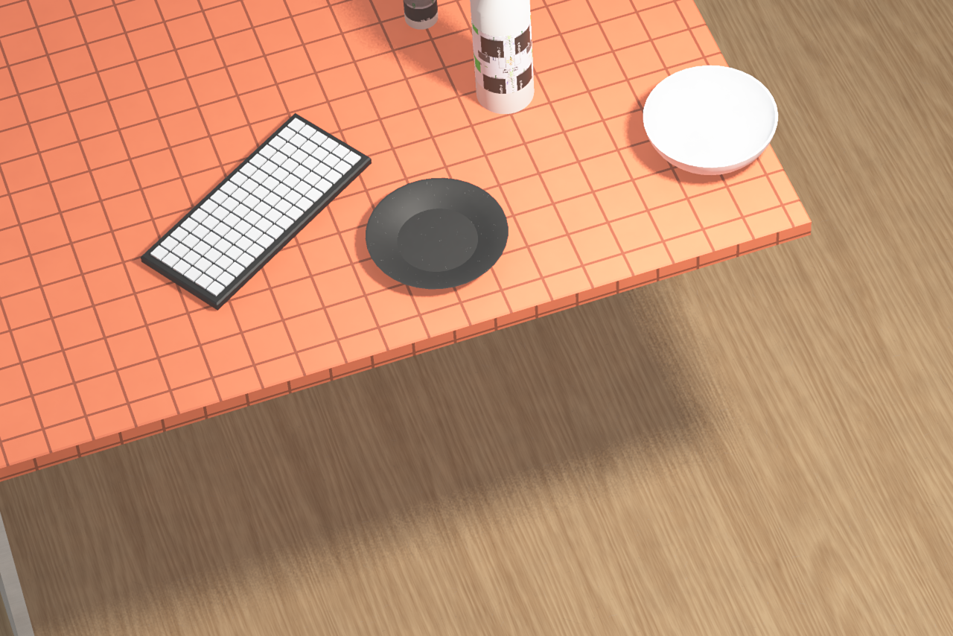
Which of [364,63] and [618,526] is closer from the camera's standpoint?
[364,63]

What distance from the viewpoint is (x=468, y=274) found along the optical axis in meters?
4.281

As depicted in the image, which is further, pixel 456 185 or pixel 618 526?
pixel 618 526

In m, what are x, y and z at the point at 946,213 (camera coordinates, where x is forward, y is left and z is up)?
(5.248, -0.723, 0.161)

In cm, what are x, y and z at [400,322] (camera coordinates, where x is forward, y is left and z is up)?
(425.8, 9.5, -0.5)

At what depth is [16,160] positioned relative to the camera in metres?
4.449

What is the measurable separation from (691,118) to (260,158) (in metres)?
0.560

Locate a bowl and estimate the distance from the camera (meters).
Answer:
[710, 119], 4.432 meters

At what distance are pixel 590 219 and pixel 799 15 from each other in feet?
4.195

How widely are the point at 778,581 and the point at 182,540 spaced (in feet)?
2.824

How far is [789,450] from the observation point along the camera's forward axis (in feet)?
16.374

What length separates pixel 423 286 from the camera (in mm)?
4268

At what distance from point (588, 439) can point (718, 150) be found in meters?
0.749

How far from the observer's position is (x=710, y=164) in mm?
4386

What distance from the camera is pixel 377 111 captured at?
447.3 cm

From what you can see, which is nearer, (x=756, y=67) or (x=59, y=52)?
(x=59, y=52)

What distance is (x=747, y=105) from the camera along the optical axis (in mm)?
4422

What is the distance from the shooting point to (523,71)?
440.9 centimetres
